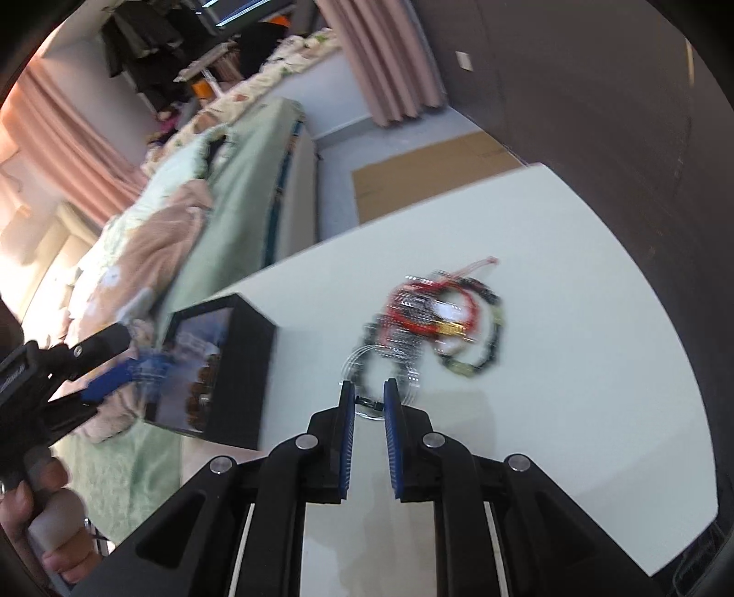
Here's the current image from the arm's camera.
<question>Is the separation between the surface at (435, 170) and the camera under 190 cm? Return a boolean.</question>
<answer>true</answer>
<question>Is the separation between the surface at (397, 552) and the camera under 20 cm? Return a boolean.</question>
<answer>true</answer>
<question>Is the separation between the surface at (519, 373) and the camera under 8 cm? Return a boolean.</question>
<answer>false</answer>
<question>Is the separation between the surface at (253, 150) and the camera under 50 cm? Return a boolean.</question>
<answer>false</answer>
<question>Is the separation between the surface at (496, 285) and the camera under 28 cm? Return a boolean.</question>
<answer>true</answer>
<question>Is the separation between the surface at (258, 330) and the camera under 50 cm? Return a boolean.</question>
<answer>true</answer>
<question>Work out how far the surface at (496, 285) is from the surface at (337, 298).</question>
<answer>about 13.2 cm</answer>
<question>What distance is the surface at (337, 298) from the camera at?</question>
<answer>about 24.5 cm</answer>
